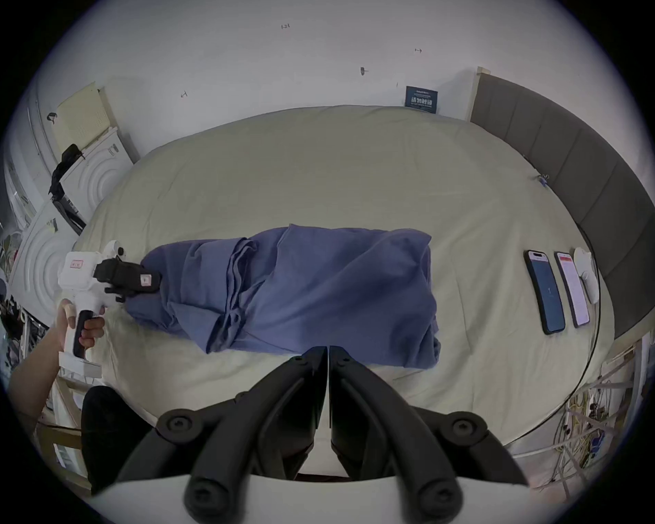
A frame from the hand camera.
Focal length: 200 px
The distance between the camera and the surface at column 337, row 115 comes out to 23.7 inches.
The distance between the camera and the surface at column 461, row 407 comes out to 5.3 inches.
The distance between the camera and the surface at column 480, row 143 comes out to 17.2 inches.
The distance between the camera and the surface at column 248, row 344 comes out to 7.3 inches.
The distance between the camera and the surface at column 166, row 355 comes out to 7.1 inches.
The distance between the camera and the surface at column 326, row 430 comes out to 5.7 inches.
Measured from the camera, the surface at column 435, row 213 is 10.9 inches away.
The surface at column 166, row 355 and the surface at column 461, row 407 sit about 14.1 inches from each other.
